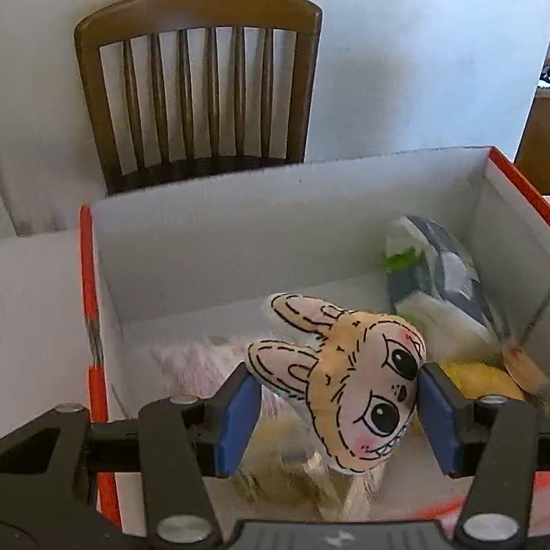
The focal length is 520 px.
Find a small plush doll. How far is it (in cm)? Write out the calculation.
Pixel: (353, 384)
Edges: (316, 439), (346, 310)
Size in the image = sqrt((346 - 316)^2 + (439 - 310)^2) = 132 px
Real size ≈ 3.7 cm
Distance from the camera = focal length * real size / size in the image = 520 * 3.7 / 132 = 14.6 cm
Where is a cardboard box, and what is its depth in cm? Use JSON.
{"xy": [182, 261], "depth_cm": 32.6}
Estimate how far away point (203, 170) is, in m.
1.036
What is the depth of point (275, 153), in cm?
109.6
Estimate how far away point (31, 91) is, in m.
0.873
